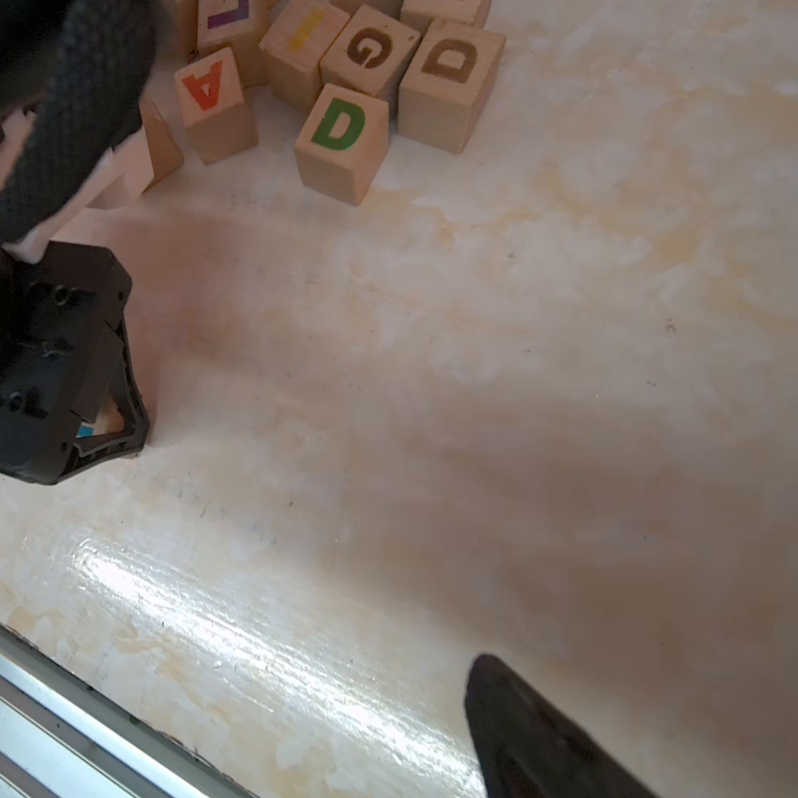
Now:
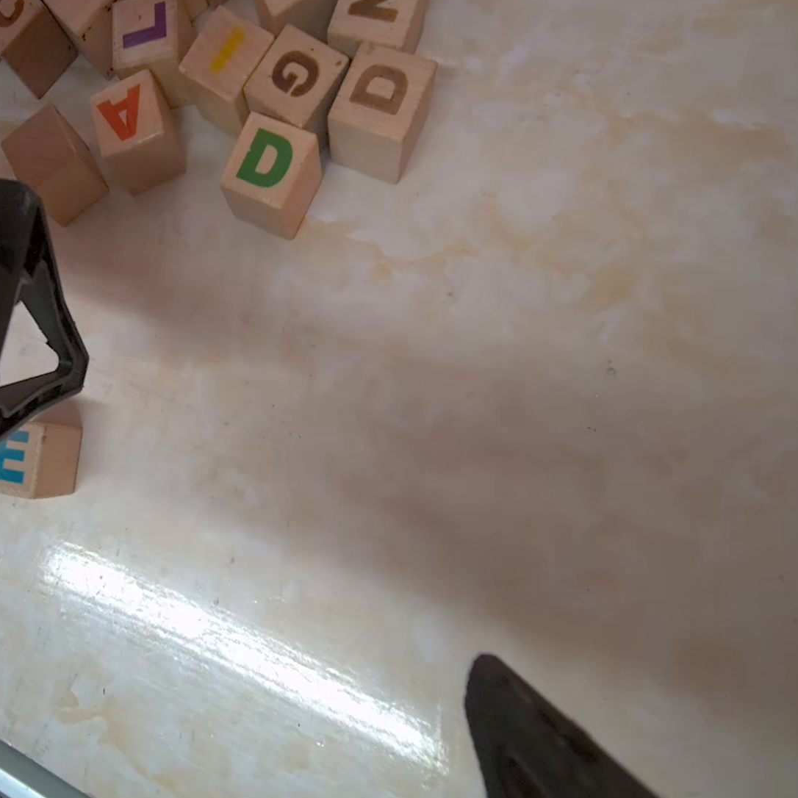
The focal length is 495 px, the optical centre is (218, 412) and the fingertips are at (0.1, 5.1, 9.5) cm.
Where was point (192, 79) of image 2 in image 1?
[271, 55]
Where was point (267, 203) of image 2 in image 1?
[339, 164]
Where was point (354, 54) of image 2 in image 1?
[426, 29]
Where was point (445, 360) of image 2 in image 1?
[505, 318]
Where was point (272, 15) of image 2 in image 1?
out of view
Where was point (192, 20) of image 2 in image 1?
[270, 6]
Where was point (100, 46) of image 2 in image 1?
[186, 27]
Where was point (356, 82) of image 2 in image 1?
[428, 55]
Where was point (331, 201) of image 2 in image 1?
[396, 170]
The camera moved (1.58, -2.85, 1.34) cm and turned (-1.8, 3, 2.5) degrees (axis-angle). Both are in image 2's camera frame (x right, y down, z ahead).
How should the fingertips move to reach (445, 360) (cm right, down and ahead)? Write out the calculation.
In image 1: (505, 318)
Lens distortion: small
With the camera's turn undone = (505, 318) rotated by (1.8, -3, -2.5) degrees = (469, 293)
Disparity in y = 293 − 360 = -67 px
Pixels from centre = 293 − 412 = -119 px
Depth = (focal length × move down − pixels from centre × move ahead) ÷ disparity = (495 × (-2.85) − (-119) × 1.34) ÷ (-67) = (-1410.75 − (-159.46)) ÷ (-67) = -1251.29 ÷ (-67) = 18.7 cm
Right of the camera ≈ 8.6 cm
Down from the camera ≈ -1.8 cm
From the fingertips = (right, down, depth) − fingertips = (8.6, -1.8, 18.7) − (0.1, 5.1, 9.5) = (8.5, -6.9, 9.2) cm
Between the fingers? no
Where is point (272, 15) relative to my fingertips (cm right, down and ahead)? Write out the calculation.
In image 1: out of view, so can't triangulate
Estimated depth ≈ 19.5 cm
Right of the camera ≈ 2.1 cm
Down from the camera ≈ -14.6 cm
From the fingertips = (right, down, depth) − fingertips = (2.1, -14.6, 19.5) − (0.1, 5.1, 9.5) = (2.0, -19.7, 10.0) cm
Between the fingers? no
